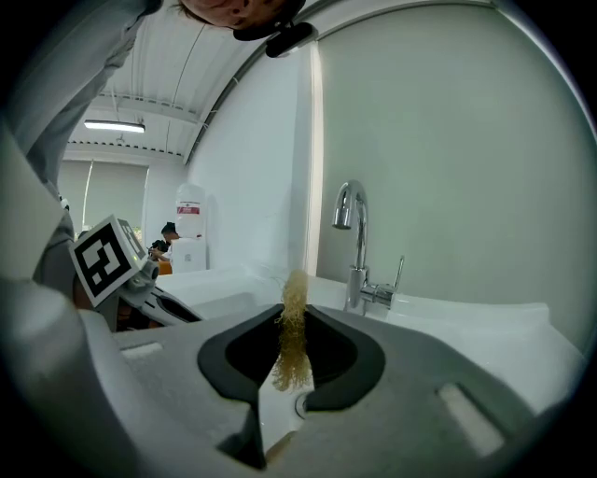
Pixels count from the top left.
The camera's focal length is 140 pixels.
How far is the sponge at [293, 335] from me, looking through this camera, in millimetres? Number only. 87
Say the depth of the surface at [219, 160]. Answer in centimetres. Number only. 106.0
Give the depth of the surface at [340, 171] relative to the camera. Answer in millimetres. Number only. 508
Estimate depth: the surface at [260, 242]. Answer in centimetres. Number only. 59.0
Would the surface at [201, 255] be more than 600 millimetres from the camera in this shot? yep
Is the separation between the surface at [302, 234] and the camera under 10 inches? nope
